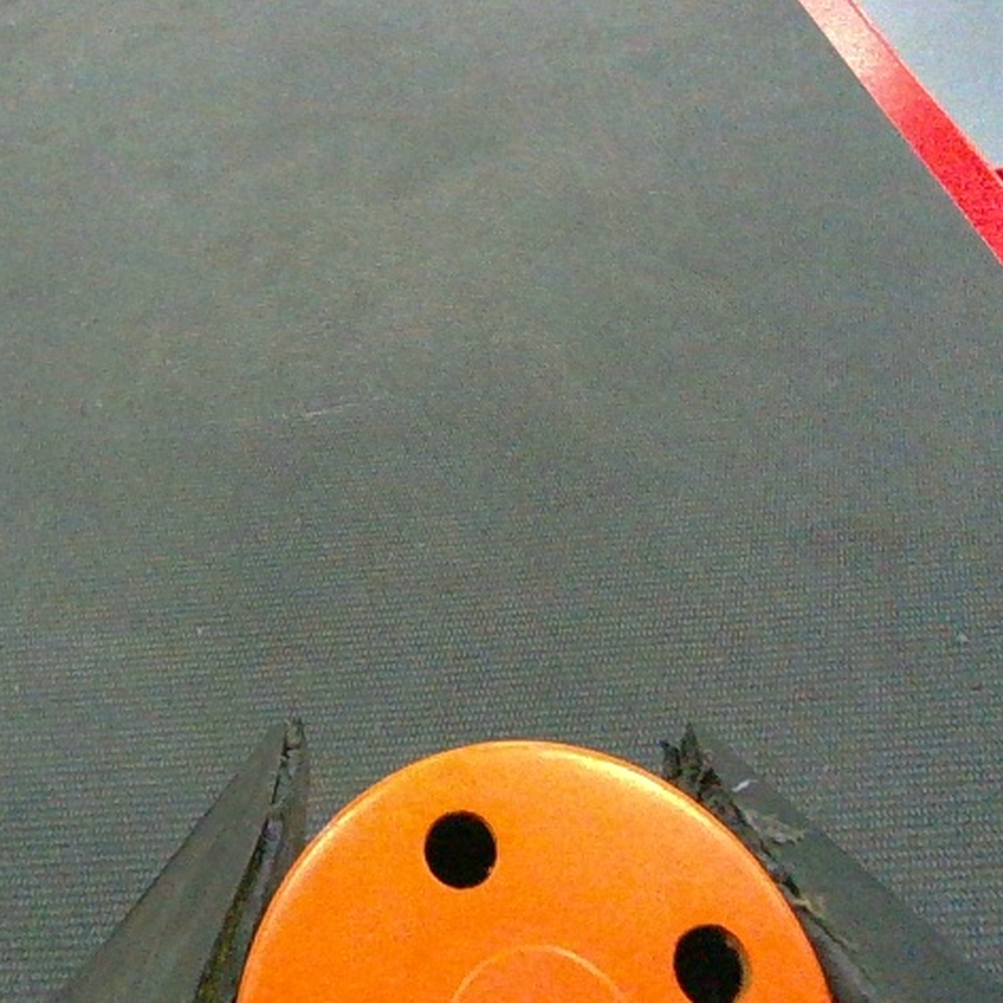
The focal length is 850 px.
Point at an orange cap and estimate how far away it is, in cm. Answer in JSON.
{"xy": [508, 870], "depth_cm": 6.8}
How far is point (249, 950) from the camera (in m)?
0.07
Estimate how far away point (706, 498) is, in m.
0.27
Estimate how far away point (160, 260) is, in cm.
38.7
